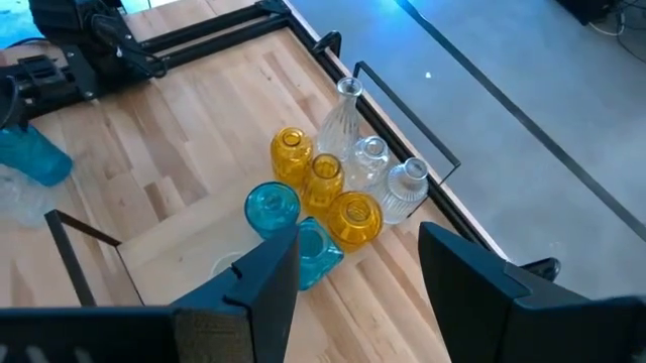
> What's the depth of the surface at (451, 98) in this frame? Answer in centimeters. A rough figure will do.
Roughly 182 cm from the viewpoint.
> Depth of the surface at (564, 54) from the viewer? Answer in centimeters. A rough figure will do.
Around 208 cm.
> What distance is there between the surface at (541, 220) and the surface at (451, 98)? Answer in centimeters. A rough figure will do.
approx 78 cm
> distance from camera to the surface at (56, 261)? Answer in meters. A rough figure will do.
That's 0.47 m.
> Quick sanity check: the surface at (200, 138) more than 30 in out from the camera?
No.
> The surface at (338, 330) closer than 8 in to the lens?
No.
